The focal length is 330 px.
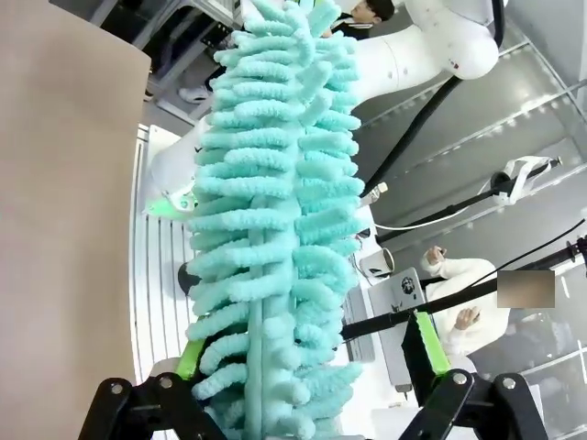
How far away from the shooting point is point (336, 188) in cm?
14.0

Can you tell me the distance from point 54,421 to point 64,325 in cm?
11.6

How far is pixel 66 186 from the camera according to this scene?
376mm

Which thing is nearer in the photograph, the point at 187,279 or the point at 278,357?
the point at 278,357

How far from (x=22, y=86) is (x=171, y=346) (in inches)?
20.46

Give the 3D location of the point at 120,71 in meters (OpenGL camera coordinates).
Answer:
(-0.327, 0.289, -0.523)

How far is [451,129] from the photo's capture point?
211.5cm

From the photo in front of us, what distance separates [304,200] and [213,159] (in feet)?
0.141

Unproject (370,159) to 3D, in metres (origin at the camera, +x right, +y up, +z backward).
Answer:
(0.605, 0.519, -2.542)

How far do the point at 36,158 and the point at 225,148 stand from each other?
1.262 feet

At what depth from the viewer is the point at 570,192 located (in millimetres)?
1648

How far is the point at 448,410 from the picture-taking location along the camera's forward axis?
74 millimetres

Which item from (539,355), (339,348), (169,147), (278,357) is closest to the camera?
(278,357)

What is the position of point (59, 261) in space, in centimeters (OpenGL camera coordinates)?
(-28.8, -4.5, -33.6)

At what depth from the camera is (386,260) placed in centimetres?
106.5

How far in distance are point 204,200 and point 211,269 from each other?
29mm

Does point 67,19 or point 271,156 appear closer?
point 271,156

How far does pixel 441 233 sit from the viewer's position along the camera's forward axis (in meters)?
2.145

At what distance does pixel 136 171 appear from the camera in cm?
64.5

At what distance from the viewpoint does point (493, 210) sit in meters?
1.950

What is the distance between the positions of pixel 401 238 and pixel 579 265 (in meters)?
1.319

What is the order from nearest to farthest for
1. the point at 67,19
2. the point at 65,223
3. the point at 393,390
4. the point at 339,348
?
1. the point at 65,223
2. the point at 67,19
3. the point at 339,348
4. the point at 393,390

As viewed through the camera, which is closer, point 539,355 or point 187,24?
point 187,24
